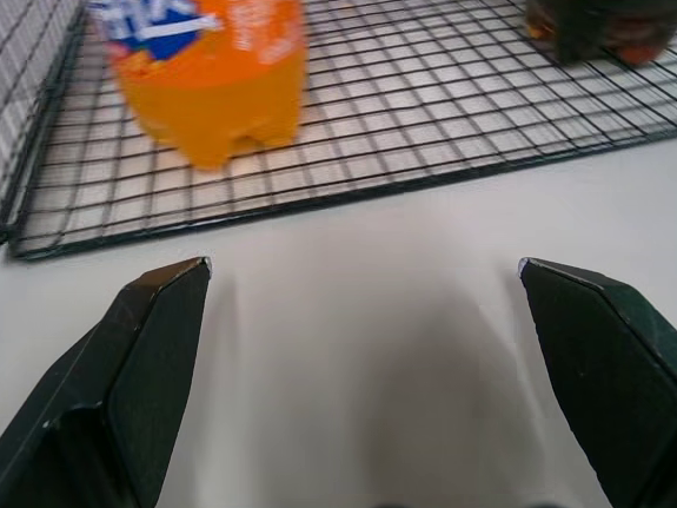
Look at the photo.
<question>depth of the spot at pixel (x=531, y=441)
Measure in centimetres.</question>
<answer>Roughly 9.9 centimeters.</answer>
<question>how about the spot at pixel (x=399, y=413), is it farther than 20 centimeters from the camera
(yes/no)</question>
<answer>no</answer>
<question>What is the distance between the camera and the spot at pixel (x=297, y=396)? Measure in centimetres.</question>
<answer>About 11.0 centimeters from the camera.</answer>
